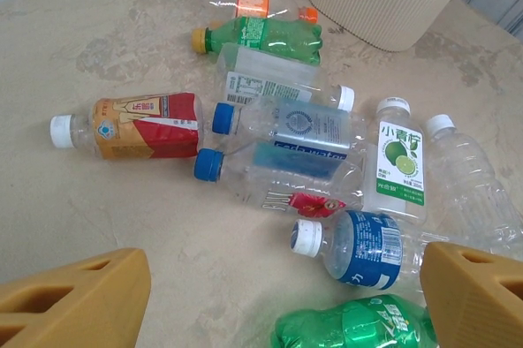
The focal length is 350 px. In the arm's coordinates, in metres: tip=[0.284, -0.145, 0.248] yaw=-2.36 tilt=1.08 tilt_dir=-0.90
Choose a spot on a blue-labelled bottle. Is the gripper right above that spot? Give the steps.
Blue-labelled bottle: pixel (358, 247)
Spot straight below the gripper: (223, 336)
Offset right in the picture ≈ 0.102 m
Offset up in the picture ≈ 0.063 m
Picture right, in the arm's axes = (cos(yaw), sin(yaw)) = (cos(-2.36), sin(-2.36)) = (-0.710, -0.704)
Picture up, in the arm's axes = (-sin(yaw), cos(yaw)) = (0.704, -0.710)
Move = offset right * picture right + offset up * picture up = 0.102 * (-0.710, -0.704) + 0.063 * (0.704, -0.710) = (-0.028, -0.117) m
New position = tip + move = (0.284, -0.145) + (-0.028, -0.117) = (0.256, -0.262) m
Distance to move = sqrt((-0.028)^2 + (-0.117)^2) = 0.120 m
Lined up (within 0.02 m)? 0.120 >= 0.02, so no
